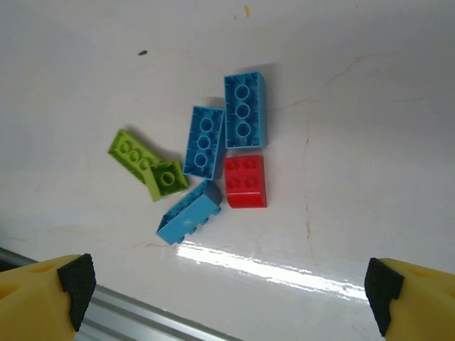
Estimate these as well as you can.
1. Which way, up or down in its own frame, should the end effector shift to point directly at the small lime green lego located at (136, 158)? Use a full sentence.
In the end effector's frame, the vertical direction toward the small lime green lego located at (136, 158) is down.
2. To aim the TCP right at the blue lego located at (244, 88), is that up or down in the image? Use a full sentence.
To point straight at the blue lego located at (244, 88), the robot's hand shifts in its camera picture up.
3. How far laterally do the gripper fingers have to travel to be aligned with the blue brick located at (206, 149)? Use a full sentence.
The side offset from the fingertips to the blue brick located at (206, 149) works out to 2.1 centimeters to the left.
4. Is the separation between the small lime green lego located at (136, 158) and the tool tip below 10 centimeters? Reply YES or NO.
NO
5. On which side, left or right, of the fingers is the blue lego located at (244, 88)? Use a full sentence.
The side of the gripper that the blue lego located at (244, 88) is on is the right.
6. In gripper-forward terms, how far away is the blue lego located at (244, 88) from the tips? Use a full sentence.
The forward distance from the fingertips along the gripper's axis to the blue lego located at (244, 88) is 17.8 centimeters.
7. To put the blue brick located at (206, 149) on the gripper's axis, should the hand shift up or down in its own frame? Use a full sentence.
In gripper coordinates, the vertical direction toward the blue brick located at (206, 149) is down.
